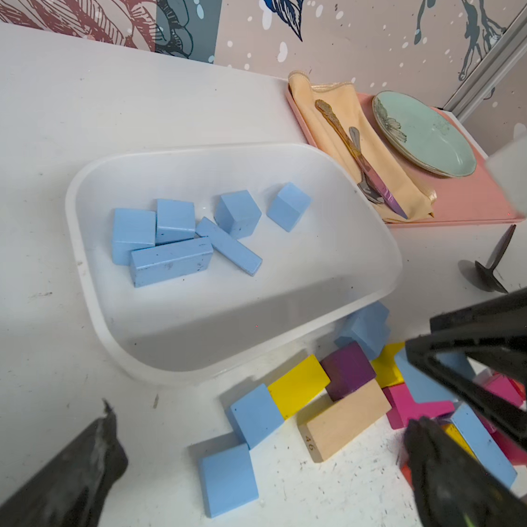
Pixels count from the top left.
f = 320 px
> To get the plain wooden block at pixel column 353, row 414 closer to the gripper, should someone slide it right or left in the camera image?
left
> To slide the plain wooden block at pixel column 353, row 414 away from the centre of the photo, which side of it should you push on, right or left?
left
